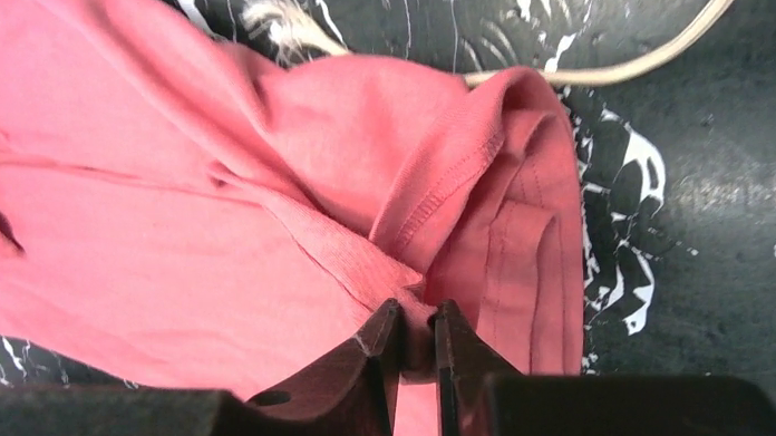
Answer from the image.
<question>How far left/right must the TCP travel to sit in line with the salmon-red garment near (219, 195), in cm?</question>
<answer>left 9.4 centimetres</answer>
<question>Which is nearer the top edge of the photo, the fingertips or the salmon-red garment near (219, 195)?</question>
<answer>the salmon-red garment near (219, 195)</answer>
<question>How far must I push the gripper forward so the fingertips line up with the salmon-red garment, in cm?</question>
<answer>8.1 centimetres</answer>
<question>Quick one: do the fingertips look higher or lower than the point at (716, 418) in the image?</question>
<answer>higher</answer>
